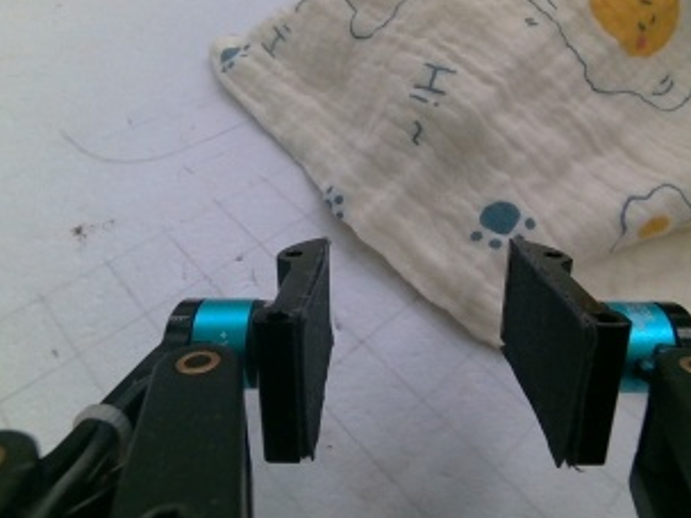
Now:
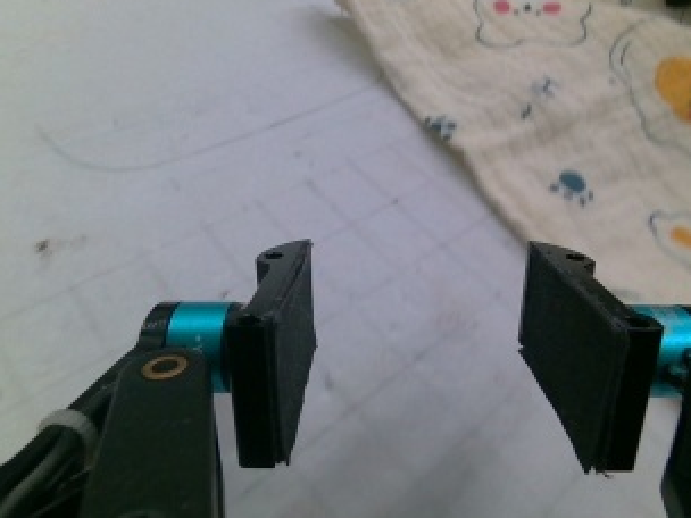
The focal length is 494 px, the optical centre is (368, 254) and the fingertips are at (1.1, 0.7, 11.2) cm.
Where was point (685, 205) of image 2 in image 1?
[659, 175]
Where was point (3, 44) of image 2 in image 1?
[23, 63]
